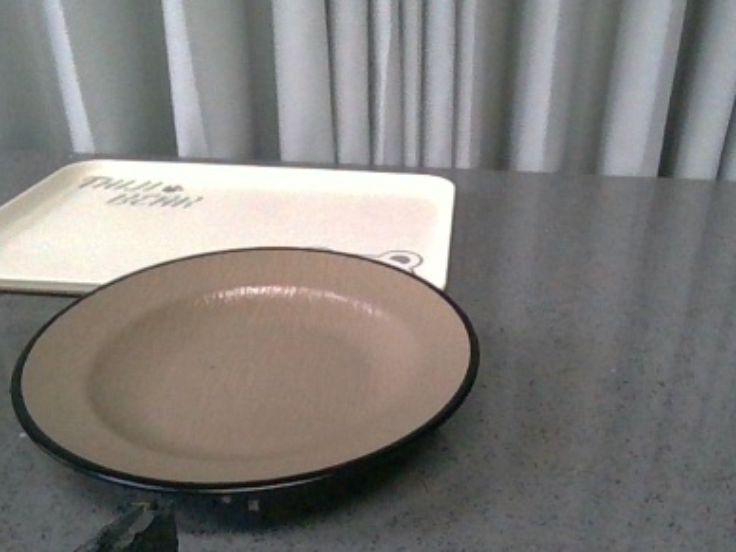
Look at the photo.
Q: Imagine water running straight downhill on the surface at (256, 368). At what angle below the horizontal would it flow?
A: 2°
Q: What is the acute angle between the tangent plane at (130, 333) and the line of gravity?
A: 60°
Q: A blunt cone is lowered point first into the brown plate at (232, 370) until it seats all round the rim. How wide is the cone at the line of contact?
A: 20 centimetres
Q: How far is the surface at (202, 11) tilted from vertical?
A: 2°
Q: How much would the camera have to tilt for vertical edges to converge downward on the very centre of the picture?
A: 65°
